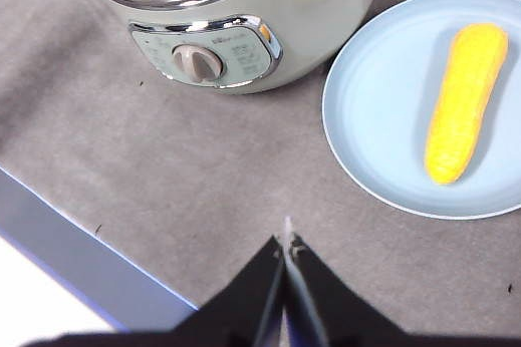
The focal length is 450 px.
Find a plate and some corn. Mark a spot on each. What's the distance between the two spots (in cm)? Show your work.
Plate: pixel (378, 110), depth: about 38.4 cm
Corn: pixel (468, 99), depth: about 33.0 cm
Gap in the image plane: about 5.3 cm
Depth gap = 38.4 - 33.0 = 5.4 cm
Total distance = sqrt(gap in the image plane^2 + depth gap^2) = sqrt(5.3^2 + 5.4^2) = 7.6 cm
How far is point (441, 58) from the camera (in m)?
0.39
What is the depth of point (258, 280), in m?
0.10
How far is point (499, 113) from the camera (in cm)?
35.4
